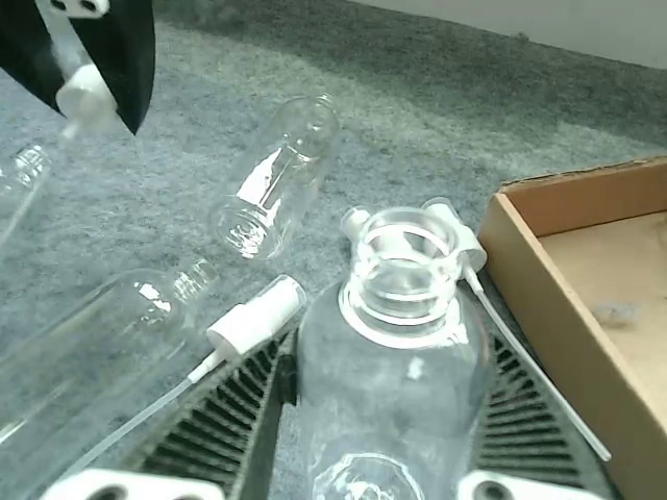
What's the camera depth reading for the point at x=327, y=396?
About 0.112 metres
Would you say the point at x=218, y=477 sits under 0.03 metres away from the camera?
No
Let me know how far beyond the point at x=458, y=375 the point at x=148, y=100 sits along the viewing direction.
About 0.074 metres
